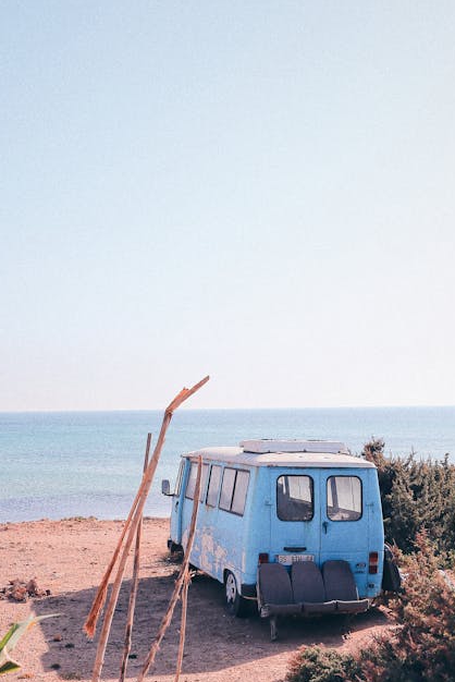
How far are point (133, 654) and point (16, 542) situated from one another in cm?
1188

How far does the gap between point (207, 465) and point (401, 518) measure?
160 inches

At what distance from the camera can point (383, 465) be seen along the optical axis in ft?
49.1

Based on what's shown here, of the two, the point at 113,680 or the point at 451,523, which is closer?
the point at 113,680

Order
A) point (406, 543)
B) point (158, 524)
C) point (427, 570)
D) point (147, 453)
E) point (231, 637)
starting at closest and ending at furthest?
point (147, 453), point (427, 570), point (231, 637), point (406, 543), point (158, 524)

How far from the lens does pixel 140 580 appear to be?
52.0ft

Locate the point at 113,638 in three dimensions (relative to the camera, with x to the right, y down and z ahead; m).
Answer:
(-1.68, 4.43, 10.84)

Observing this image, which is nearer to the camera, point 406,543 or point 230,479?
point 230,479

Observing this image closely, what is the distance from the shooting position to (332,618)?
1194 cm

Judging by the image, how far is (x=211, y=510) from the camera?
40.6 ft

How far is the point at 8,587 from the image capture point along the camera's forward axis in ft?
44.7

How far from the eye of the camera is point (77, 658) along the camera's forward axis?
9.73 meters

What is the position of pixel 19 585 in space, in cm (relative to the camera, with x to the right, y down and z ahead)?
(-380, 451, 1352)

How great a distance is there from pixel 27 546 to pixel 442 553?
40.4ft

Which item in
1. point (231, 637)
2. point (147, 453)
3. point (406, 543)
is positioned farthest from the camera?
point (406, 543)

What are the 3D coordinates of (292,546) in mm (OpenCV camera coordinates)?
(928, 2976, 10583)

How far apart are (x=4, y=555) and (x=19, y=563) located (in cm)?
139

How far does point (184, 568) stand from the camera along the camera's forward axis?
219 centimetres

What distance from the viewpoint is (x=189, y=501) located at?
13965 mm

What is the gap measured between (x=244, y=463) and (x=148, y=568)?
21.3ft

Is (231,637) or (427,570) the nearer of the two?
(427,570)

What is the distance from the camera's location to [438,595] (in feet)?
24.0

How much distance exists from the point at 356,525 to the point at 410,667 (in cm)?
386
